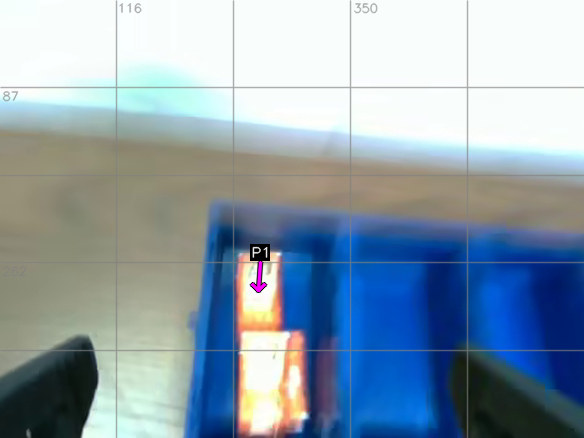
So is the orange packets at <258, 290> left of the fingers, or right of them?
Left
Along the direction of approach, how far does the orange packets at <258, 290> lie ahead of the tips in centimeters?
About 19.2 centimeters
